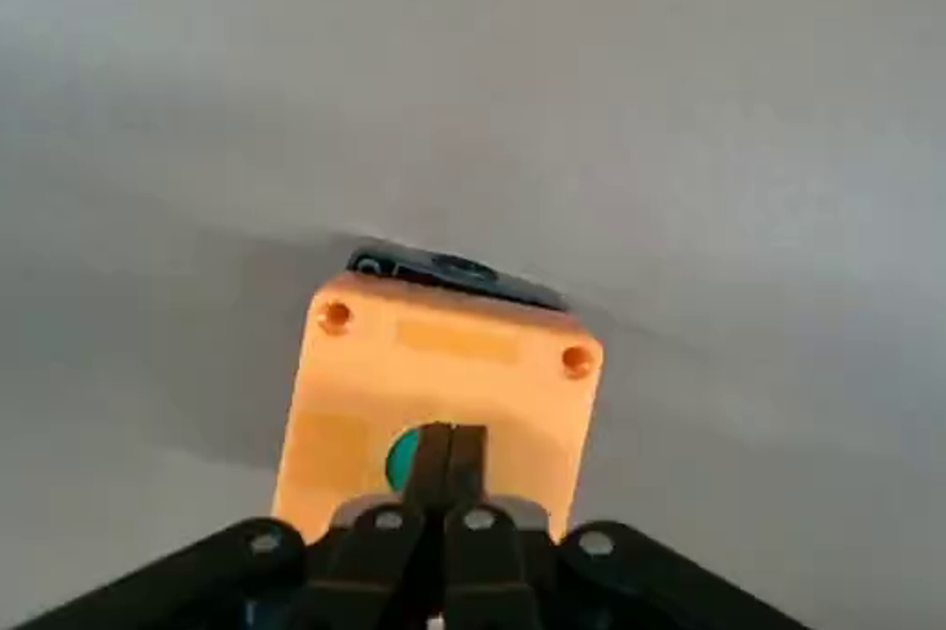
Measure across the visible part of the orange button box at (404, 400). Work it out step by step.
Real size: about 7.1 cm
Opposite edges: (295, 380), (588, 434)
Size in the image = sqrt((588 - 295)^2 + (434 - 380)^2) = 298 px
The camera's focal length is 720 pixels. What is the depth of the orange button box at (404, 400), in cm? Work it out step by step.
Distance from the camera = focal length * real size / size in the image = 720 * 7.1 / 298 = 17.2 cm
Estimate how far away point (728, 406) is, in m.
0.25
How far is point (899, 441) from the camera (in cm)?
25.8
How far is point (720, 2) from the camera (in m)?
0.24
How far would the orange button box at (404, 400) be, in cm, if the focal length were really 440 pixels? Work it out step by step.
Distance from the camera = focal length * real size / size in the image = 440 * 7.1 / 298 = 10.5 cm
